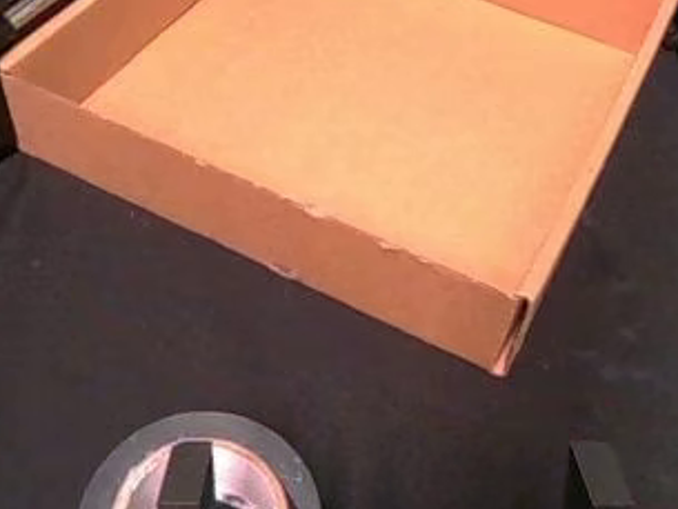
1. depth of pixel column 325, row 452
25.7 cm
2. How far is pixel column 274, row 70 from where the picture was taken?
36.8 cm
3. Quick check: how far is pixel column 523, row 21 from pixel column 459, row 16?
3.1 cm
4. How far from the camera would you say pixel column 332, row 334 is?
28.4 cm
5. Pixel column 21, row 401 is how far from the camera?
26.3 cm
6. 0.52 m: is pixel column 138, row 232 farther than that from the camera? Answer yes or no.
no
